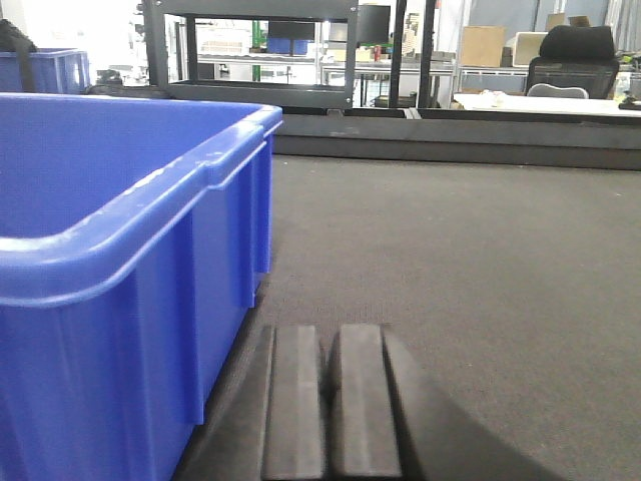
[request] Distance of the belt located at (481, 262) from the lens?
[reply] 56.1 cm.
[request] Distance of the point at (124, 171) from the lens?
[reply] 49.8 cm.
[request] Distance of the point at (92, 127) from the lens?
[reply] 48.6 cm.
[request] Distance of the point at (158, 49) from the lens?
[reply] 169.7 cm.
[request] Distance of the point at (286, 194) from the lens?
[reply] 79.0 cm.
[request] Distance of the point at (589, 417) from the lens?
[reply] 33.0 cm.
